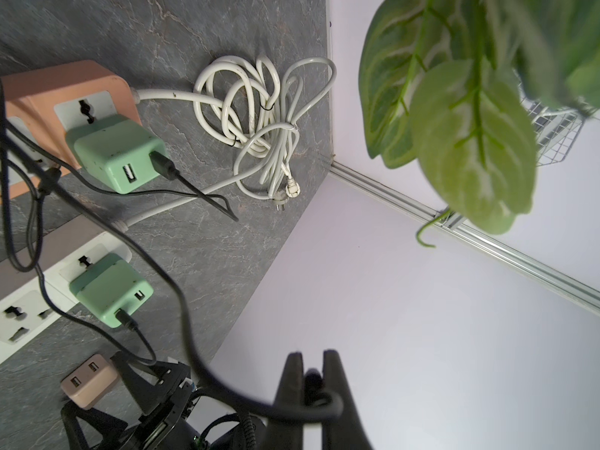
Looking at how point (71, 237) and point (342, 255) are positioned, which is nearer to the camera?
point (71, 237)

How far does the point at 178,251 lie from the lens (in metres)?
0.358

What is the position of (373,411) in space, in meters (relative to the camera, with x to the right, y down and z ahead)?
(0.189, 0.447, 0.650)

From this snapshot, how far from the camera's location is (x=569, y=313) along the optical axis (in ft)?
2.138

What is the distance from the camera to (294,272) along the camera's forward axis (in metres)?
0.779

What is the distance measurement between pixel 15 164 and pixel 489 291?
35.66 inches

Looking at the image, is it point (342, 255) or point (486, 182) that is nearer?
point (486, 182)

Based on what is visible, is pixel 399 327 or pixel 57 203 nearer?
pixel 57 203

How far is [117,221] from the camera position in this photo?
24.7 cm

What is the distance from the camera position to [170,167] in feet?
0.554

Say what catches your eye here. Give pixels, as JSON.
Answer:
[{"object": "black charging lead", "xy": [183, 307]}]

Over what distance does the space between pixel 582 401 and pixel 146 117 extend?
3.356ft

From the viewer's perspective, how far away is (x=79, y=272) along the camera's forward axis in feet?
0.703

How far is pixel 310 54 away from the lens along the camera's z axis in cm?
41.3

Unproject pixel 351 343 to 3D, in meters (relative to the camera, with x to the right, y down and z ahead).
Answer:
(0.144, 0.308, 0.702)

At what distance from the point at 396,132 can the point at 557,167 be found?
0.554 m

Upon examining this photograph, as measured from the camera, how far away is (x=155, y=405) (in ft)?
0.879

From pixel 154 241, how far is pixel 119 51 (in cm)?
18.8
